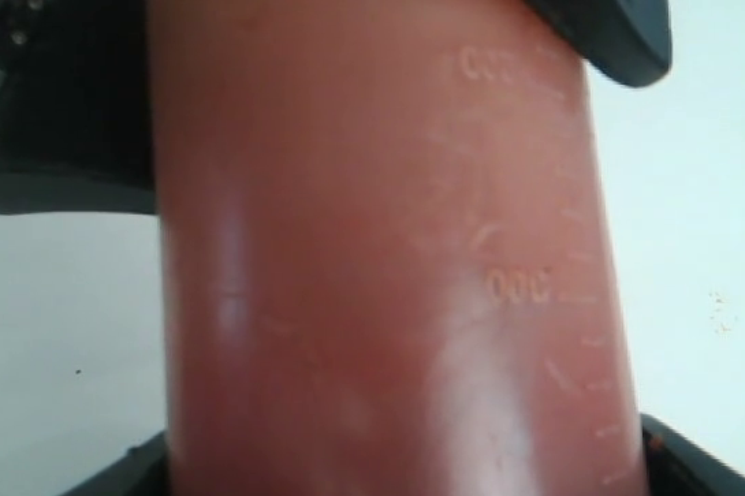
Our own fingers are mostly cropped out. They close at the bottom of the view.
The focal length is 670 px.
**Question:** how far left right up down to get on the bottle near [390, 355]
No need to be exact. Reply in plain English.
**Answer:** 3 mm left and 43 mm up to line up with the bottle near [390, 355].

